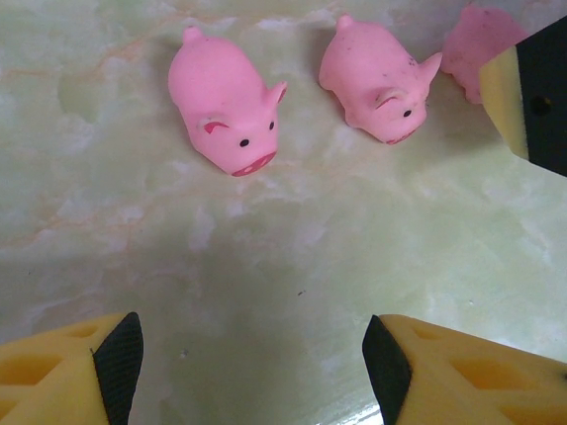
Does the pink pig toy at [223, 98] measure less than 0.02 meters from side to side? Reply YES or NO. NO
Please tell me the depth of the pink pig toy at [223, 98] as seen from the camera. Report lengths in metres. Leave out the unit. 0.12
